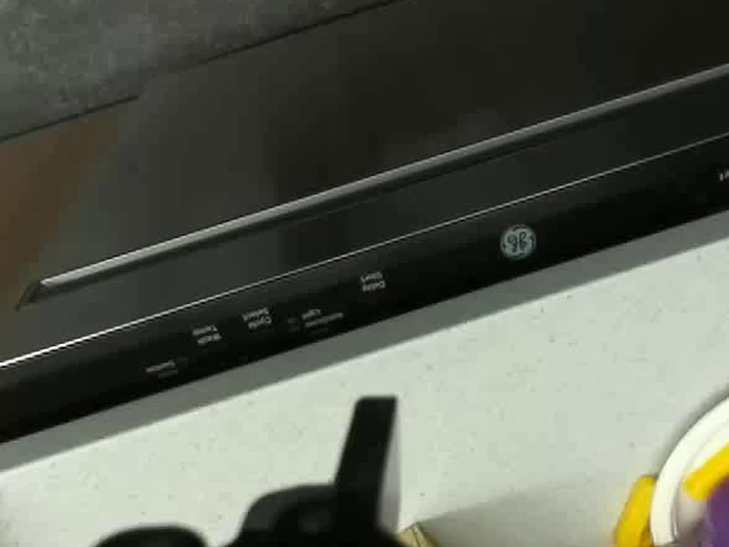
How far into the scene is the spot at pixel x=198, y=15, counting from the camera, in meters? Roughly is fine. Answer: 1.26 m.
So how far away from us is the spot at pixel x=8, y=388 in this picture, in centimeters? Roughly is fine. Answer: 53 cm.
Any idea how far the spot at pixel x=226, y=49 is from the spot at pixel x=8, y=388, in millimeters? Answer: 832 mm.
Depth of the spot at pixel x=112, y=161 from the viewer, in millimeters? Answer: 863 mm.
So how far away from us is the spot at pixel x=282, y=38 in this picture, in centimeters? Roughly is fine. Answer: 116 cm.
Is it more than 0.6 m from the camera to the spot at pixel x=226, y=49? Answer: Yep.
